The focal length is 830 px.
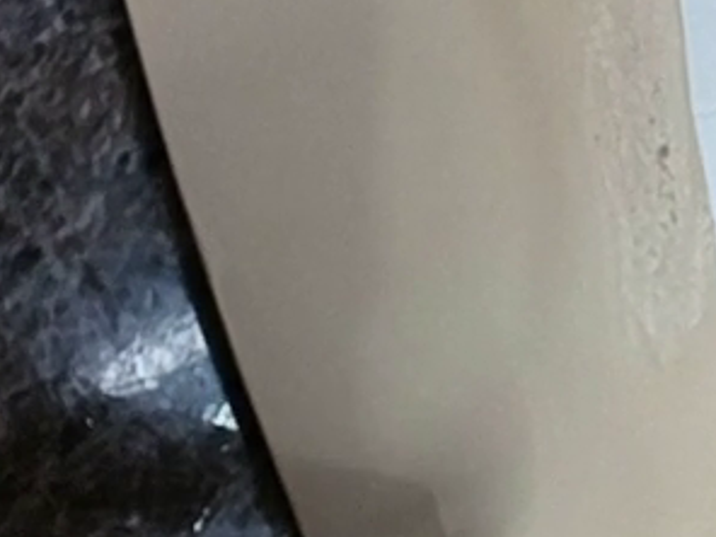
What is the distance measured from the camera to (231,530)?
9.0 centimetres

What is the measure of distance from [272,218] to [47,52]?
2.8 cm

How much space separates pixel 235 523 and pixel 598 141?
70mm

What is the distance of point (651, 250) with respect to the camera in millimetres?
125

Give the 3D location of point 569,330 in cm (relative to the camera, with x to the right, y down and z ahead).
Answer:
(3.0, 0.9, 11.5)

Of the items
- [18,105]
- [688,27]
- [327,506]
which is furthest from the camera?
[688,27]

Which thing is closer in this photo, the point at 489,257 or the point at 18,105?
the point at 18,105

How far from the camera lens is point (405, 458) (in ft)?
0.331

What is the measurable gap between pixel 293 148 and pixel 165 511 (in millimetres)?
41

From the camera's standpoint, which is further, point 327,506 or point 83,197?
point 327,506

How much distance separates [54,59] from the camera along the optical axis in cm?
7.1

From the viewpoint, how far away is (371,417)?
0.318ft

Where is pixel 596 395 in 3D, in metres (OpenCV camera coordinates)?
(0.036, 0.020, 0.122)

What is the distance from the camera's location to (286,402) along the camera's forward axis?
0.090m

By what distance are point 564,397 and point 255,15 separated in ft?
0.231

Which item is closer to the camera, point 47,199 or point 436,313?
point 47,199

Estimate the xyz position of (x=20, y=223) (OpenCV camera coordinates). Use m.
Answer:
(-0.031, -0.004, 0.071)

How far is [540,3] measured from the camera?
0.102 metres

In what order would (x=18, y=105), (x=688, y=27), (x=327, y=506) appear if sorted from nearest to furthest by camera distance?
(x=18, y=105) < (x=327, y=506) < (x=688, y=27)

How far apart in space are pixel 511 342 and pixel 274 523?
0.128 feet

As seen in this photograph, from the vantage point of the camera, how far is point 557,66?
0.106 m

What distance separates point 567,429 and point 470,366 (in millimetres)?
25

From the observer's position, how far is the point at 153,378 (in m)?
0.082
